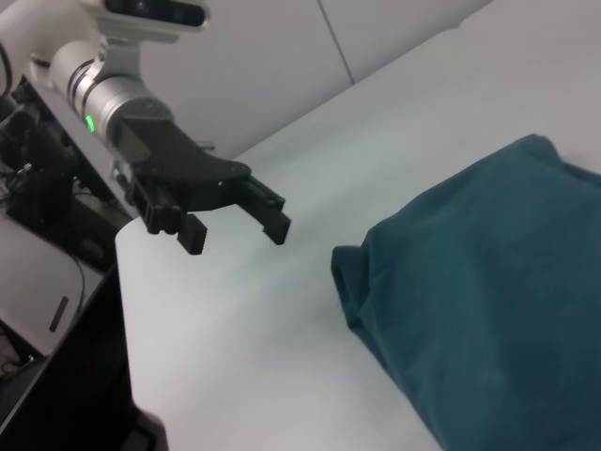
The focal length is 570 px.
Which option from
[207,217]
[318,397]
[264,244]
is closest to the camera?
[318,397]

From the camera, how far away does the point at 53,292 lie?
179.8 centimetres

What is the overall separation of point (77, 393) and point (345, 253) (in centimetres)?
43.3

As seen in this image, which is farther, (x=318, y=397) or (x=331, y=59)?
(x=331, y=59)

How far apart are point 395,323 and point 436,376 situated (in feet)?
0.163

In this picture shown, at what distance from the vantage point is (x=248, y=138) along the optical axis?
0.865 metres

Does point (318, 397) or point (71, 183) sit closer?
point (318, 397)

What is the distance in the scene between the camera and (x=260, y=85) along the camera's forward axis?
2.758 ft

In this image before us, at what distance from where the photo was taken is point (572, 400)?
0.273 m

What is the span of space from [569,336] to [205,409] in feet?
0.895

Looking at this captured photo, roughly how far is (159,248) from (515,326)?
19.92 inches

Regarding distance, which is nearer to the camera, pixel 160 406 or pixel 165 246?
pixel 160 406

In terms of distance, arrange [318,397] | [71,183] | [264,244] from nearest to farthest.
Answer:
[318,397] < [264,244] < [71,183]

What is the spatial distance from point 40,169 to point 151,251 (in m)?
1.007

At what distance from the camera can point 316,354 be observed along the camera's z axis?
432mm

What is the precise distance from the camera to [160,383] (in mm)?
496

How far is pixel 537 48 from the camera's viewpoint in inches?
26.64

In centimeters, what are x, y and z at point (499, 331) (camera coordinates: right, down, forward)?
(10.4, 5.6, 30.9)

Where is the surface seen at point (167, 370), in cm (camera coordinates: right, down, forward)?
(-12.2, 12.7, 50.6)

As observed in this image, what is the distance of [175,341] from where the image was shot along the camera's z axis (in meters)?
0.536

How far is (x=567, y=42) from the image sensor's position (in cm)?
65.2

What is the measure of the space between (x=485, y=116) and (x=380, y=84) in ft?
0.797

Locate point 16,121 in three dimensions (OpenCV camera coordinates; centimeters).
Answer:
(-73.8, -26.9, 146.4)
